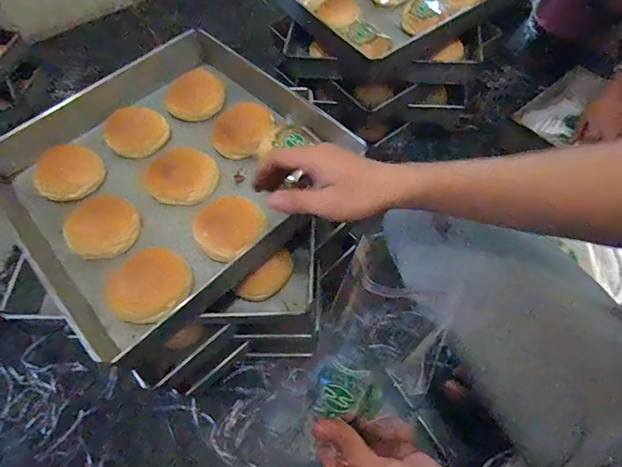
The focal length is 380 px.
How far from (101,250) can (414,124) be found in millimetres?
743

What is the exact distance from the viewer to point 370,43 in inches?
29.61

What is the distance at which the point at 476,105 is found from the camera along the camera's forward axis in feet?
2.940

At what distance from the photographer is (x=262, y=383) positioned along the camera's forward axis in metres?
0.735

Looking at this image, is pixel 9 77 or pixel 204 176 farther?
pixel 9 77

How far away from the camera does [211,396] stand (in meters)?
0.724

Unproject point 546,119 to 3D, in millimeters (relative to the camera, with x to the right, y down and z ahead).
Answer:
(605, -294, 968)

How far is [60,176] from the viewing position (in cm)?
56.8

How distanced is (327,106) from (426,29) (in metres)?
0.271

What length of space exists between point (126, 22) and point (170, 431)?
4.678 feet

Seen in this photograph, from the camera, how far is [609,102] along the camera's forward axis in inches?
34.12

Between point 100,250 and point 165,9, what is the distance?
1360mm

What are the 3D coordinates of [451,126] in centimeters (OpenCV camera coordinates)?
(34.9, -26.5, 93.4)

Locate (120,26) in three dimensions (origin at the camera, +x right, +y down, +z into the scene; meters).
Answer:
(-0.710, -0.773, 1.405)

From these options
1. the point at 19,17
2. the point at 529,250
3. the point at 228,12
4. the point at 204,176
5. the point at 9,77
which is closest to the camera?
the point at 529,250

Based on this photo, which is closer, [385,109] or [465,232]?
[465,232]

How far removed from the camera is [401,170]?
359 millimetres

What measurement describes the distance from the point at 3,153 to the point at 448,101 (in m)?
0.889

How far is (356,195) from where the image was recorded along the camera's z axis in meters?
0.352

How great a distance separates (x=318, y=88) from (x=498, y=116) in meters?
0.444

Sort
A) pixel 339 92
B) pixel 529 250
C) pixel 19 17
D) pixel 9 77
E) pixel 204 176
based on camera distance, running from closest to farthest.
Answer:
pixel 529 250 < pixel 204 176 < pixel 339 92 < pixel 9 77 < pixel 19 17

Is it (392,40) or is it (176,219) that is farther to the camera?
(392,40)

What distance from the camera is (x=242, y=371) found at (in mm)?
741
